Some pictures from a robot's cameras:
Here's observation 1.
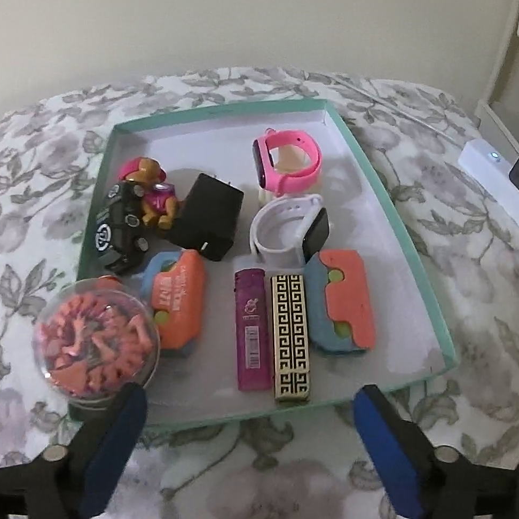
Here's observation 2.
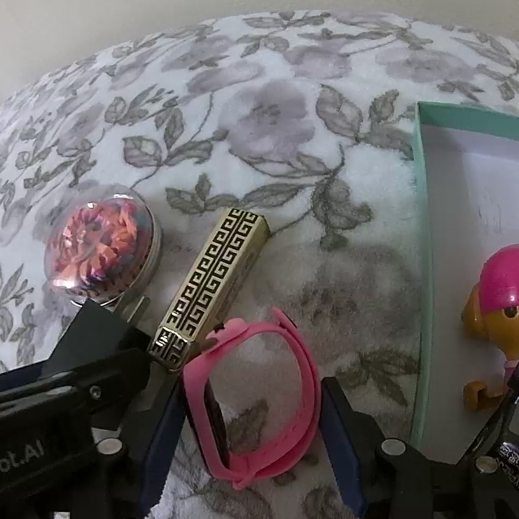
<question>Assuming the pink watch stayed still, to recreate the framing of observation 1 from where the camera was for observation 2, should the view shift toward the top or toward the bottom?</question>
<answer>toward the bottom</answer>
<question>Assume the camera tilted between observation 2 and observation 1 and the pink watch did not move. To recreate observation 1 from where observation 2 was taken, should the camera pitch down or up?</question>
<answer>down</answer>
